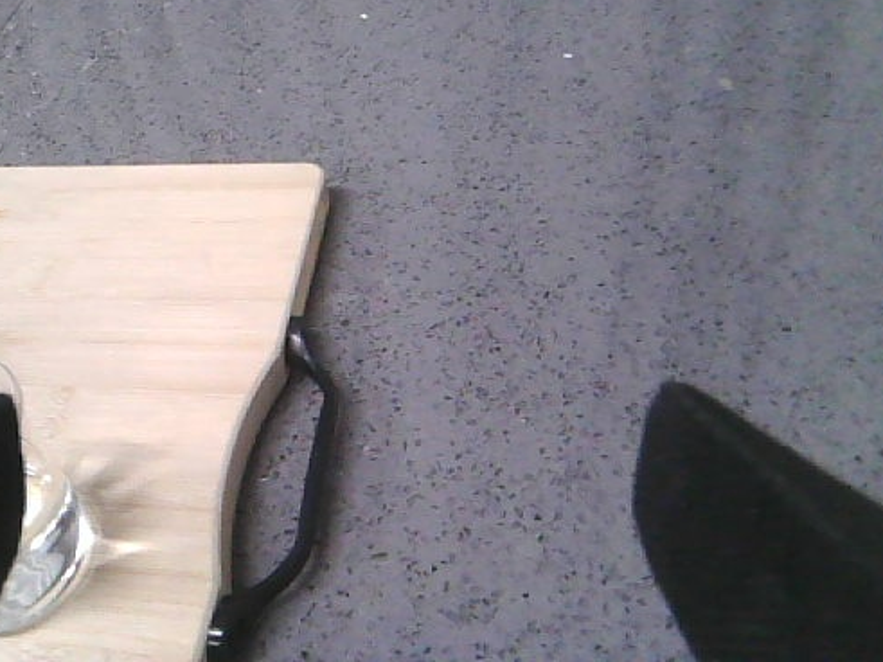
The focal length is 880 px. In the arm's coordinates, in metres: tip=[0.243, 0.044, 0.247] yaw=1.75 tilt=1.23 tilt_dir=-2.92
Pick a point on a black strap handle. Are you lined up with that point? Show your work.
Black strap handle: pixel (240, 608)
Where the gripper would land if lowered straight down: below the picture
Gap right in the picture ≈ -0.042 m
Gap up in the picture ≈ 0.041 m
Picture right, in the arm's axes = (cos(yaw), sin(yaw)) = (cos(1.75), sin(1.75)) = (-0.178, 0.984)
Picture up, in the arm's axes = (-sin(yaw), cos(yaw)) = (-0.984, -0.178)
Move = gap right × picture right + gap up × picture up = -0.042 × (-0.178, 0.984) + 0.041 × (-0.984, -0.178) = (-0.033, -0.049) m
Target = tip + move = (0.243, 0.044) + (-0.033, -0.049) = (0.210, -0.005) m
Length of the move = √((-0.033)² + (-0.049)²) = 0.059 m
Lined up (within 0.02 m)? 0.059 ≥ 0.02, so no
